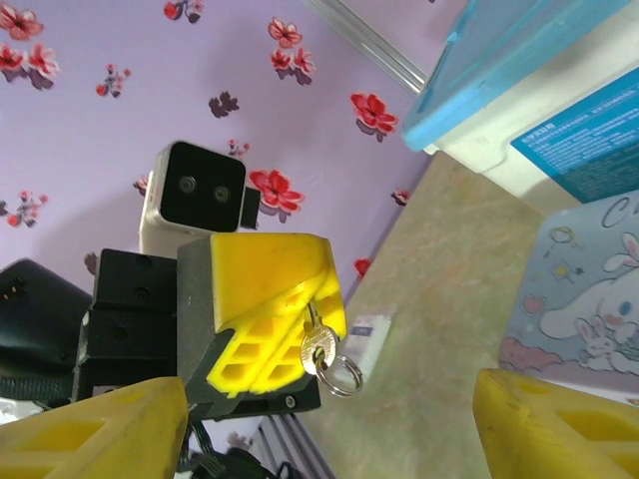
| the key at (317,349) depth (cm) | 11.9 |
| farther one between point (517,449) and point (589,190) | point (589,190) |
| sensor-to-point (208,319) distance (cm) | 11.7 |
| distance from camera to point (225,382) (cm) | 13.3 |
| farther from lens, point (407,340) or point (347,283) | point (347,283) |
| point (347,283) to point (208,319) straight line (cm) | 69.5 |
